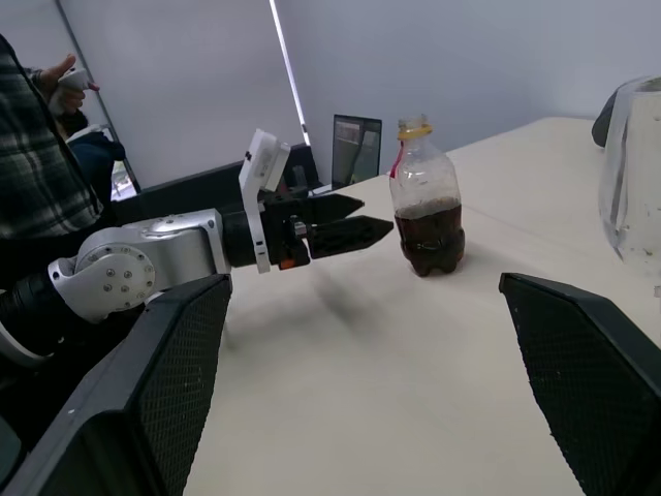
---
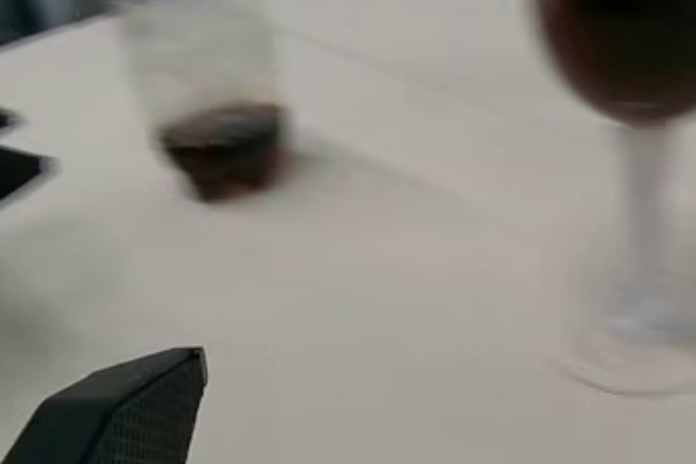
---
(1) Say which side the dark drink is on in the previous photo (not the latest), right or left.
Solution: right
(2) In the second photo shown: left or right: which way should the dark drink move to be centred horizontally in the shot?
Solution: right
